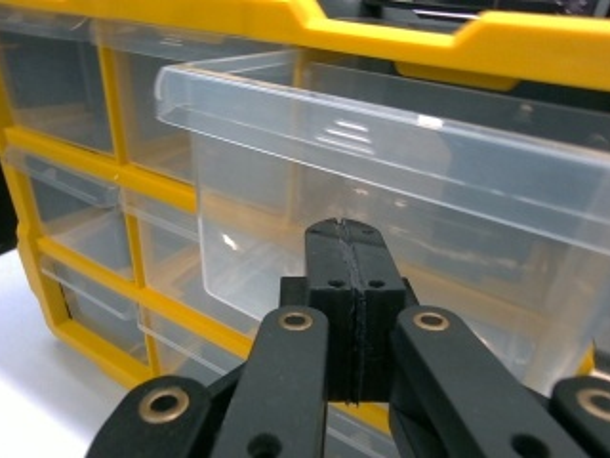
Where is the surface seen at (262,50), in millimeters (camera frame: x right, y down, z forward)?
(-17, -72, 166)

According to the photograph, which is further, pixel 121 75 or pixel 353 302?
pixel 121 75

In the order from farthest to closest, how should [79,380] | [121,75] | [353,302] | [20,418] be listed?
[79,380]
[20,418]
[121,75]
[353,302]

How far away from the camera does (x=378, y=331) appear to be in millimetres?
85

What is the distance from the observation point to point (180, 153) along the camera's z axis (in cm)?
22.9

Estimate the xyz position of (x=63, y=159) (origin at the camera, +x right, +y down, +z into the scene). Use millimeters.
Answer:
(-163, -47, 278)

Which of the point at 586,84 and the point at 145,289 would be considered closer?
the point at 586,84

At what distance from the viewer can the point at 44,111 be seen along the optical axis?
0.908 feet

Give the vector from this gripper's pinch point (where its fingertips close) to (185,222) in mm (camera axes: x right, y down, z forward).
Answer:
(-76, -10, 122)

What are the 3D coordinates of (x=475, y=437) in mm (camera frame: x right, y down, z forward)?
(21, 25, 50)

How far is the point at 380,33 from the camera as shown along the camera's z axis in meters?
0.141

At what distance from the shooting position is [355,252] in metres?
0.101

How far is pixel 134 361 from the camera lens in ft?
1.176

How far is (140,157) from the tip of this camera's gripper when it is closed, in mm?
177

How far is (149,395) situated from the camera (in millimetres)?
59

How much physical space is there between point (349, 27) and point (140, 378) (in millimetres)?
319

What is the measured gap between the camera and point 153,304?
0.955 feet

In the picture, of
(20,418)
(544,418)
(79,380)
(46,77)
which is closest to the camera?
(544,418)

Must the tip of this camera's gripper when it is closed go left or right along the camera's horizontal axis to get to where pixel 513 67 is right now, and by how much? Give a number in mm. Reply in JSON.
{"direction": "right", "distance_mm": 54}

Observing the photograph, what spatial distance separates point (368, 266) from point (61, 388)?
376mm

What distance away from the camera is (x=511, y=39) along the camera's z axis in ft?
0.394

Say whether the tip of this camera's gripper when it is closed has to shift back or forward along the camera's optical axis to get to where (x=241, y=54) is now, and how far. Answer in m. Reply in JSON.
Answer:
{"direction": "forward", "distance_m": 0.059}

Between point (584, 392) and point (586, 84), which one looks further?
point (586, 84)

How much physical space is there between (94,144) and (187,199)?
0.279 feet

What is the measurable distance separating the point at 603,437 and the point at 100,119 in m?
0.271

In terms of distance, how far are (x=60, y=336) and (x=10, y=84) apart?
23.1 cm
